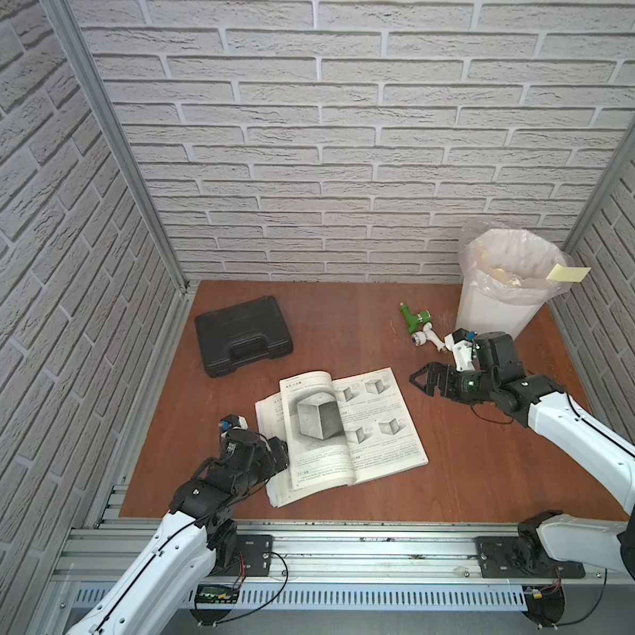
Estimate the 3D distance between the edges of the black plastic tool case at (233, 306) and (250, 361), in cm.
16.9
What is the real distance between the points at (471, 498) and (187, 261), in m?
1.028
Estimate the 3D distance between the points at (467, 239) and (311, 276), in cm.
51.7
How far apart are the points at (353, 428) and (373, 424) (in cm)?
5.0
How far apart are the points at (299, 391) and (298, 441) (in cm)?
11.9
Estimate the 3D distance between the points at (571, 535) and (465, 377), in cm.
28.8
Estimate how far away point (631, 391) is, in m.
0.903
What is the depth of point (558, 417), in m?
0.545
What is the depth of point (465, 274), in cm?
90.0
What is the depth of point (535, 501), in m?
0.832
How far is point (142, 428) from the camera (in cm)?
94.6
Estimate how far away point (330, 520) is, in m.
0.808
